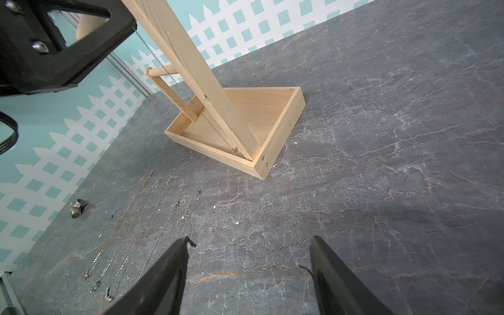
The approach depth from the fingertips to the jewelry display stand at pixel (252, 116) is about 29.3 cm.
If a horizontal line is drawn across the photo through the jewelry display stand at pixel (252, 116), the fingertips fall below it.
